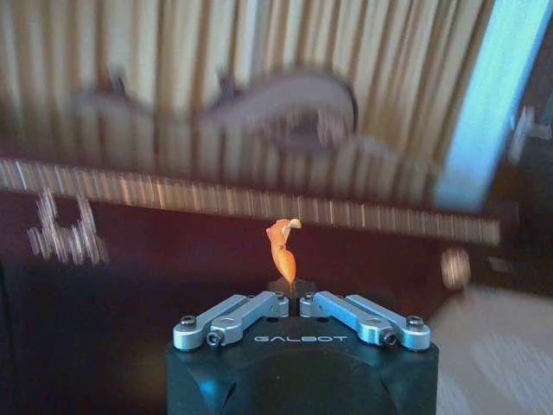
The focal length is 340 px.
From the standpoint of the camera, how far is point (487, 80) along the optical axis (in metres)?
1.960

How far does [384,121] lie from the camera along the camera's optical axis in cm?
259.7

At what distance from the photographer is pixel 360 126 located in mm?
2576

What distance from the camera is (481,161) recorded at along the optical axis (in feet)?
6.316

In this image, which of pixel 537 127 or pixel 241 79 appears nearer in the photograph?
pixel 537 127

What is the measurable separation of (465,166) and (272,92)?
49.57 inches

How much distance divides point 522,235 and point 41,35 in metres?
3.190

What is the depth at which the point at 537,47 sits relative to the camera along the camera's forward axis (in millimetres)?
1649

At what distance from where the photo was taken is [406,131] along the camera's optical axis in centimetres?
254.7

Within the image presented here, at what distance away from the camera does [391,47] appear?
7.899ft

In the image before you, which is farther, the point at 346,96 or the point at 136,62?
the point at 136,62

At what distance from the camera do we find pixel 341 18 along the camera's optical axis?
2.325 meters

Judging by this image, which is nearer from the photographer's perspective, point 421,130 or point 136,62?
point 136,62

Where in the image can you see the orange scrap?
[281,252]

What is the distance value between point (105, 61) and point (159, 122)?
2.870ft

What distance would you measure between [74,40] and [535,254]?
10.265 ft

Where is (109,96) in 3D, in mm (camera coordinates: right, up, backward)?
(-890, 617, -1828)

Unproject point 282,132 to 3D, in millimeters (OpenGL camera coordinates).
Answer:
(51, 390, -1717)
